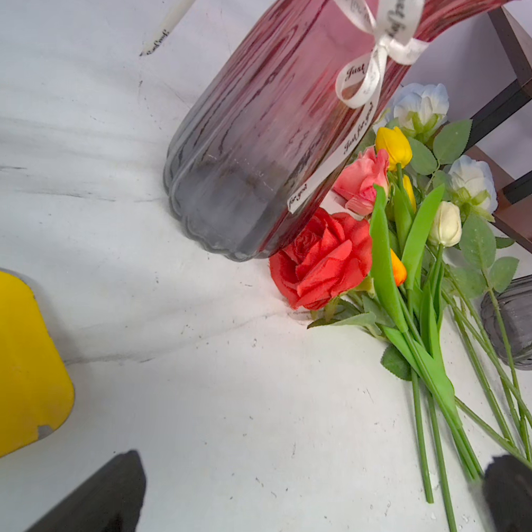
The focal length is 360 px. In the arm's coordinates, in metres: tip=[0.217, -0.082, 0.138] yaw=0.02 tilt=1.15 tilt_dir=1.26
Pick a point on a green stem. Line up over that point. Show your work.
Green stem: at (417, 400)
Going straight down, the gripper lands at: (172, 497)
Error right in the picture: about 0.187 m
Error up in the picture: about 0.071 m
Picture right, in the arm's axes = (cos(yaw), sin(yaw)) = (cos(0.02), sin(0.02)) = (1.000, 0.020)
Picture up, in the arm's axes = (-sin(yaw), cos(yaw)) = (-0.020, 1.000)
Move = error right * picture right + error up * picture up = 0.187 * (1.000, 0.020) + 0.071 * (-0.020, 1.000) = (0.186, 0.075) m
New position = tip + move = (0.217, -0.082) + (0.186, 0.075) = (0.403, -0.007) m
Distance to move = sqrt(0.186^2 + 0.075^2) = 0.201 m
Lined up before the move (within 0.02 m)? 0.201 >= 0.02, so no
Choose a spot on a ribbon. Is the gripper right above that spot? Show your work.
Ribbon: at (392, 27)
Going straight down, the gripper lands at: (172, 497)
Error right in the picture: about -0.002 m
Error up in the picture: about 0.136 m
Picture right, in the arm's axes = (cos(yaw), sin(yaw)) = (cos(0.02), sin(0.02)) = (1.000, 0.020)
Picture up, in the arm's axes = (-sin(yaw), cos(yaw)) = (-0.020, 1.000)
Move = error right * picture right + error up * picture up = -0.002 * (1.000, 0.020) + 0.136 * (-0.020, 1.000) = (-0.005, 0.136) m
New position = tip + move = (0.217, -0.082) + (-0.005, 0.136) = (0.212, 0.054) m
Distance to move = sqrt((-0.005)^2 + 0.136^2) = 0.136 m
Lined up (within 0.02 m)? 0.136 >= 0.02, so no
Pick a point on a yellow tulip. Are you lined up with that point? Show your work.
Yellow tulip: at (392, 139)
Going straight down, the gripper lands at: (172, 497)
Error right in the picture: about 0.141 m
Error up in the picture: about 0.302 m
Picture right, in the arm's axes = (cos(yaw), sin(yaw)) = (cos(0.02), sin(0.02)) = (1.000, 0.020)
Picture up, in the arm's axes = (-sin(yaw), cos(yaw)) = (-0.020, 1.000)
Move = error right * picture right + error up * picture up = 0.141 * (1.000, 0.020) + 0.302 * (-0.020, 1.000) = (0.135, 0.305) m
New position = tip + move = (0.217, -0.082) + (0.135, 0.305) = (0.352, 0.223) m
Distance to move = sqrt(0.135^2 + 0.305^2) = 0.334 m
Lined up (within 0.02 m)? 0.334 >= 0.02, so no
